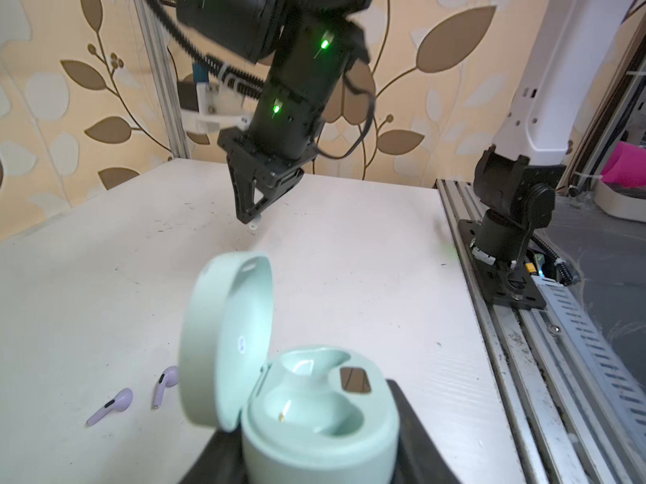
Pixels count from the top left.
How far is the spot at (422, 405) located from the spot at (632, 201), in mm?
Around 606 mm

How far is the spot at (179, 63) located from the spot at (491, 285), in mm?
Around 834 mm

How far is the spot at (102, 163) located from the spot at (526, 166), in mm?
Around 772 mm

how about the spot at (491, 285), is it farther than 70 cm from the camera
No

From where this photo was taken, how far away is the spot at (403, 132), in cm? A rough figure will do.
Around 65 cm

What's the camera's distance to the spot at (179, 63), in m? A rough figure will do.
Around 0.69 m

